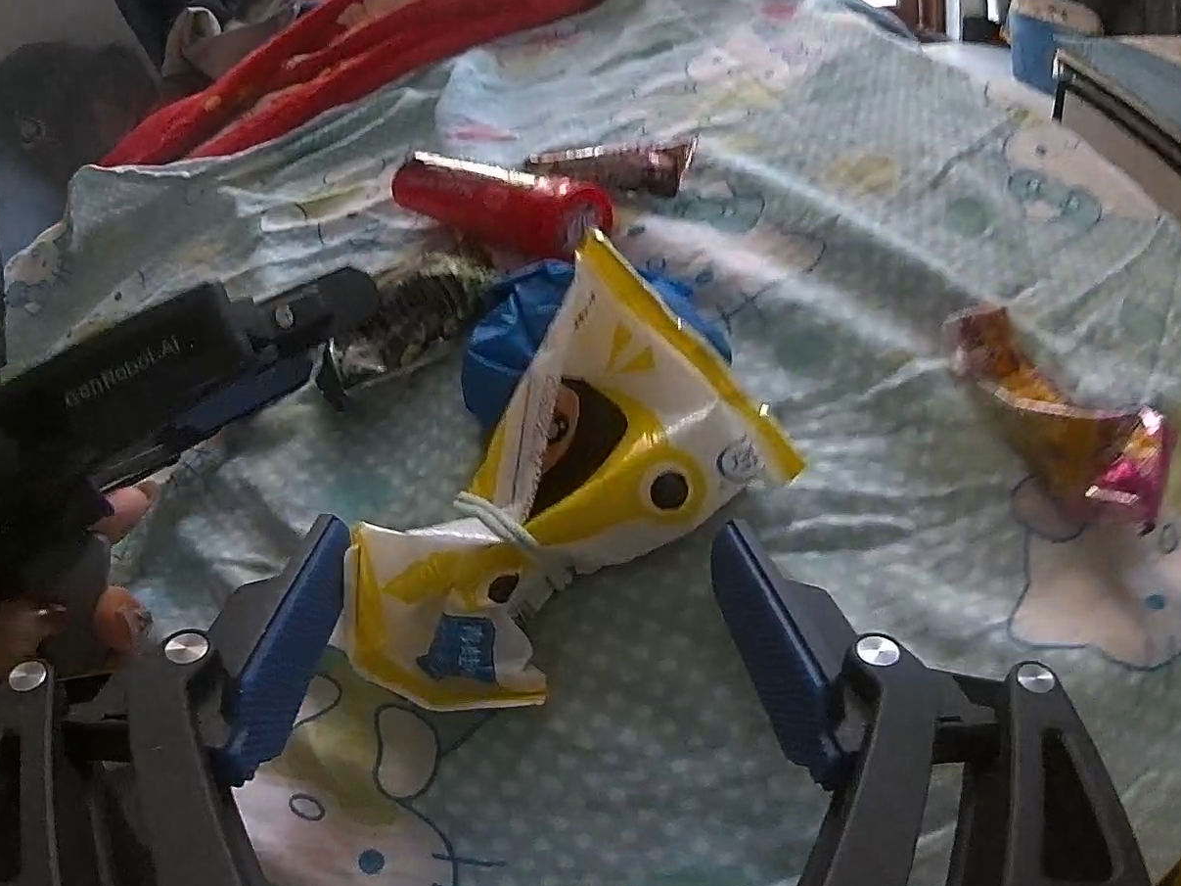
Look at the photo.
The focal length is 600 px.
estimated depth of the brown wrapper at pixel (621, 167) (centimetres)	23
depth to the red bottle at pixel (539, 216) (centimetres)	20
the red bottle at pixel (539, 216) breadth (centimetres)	3
